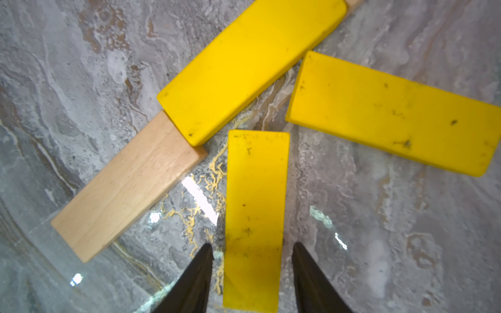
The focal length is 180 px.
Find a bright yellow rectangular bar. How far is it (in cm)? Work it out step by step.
Pixel: (258, 150)
Edges: (225, 219), (283, 222)
Span in pixels = √((283 − 225)² + (222 − 219)²) = 58 px
Real span ≈ 2.9 cm
Depth = focal length × real span ÷ span in pixels = 180 × 2.9 ÷ 58 = 9.0 cm
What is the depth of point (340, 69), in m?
0.078
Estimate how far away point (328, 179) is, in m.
0.098
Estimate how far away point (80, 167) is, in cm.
10.8
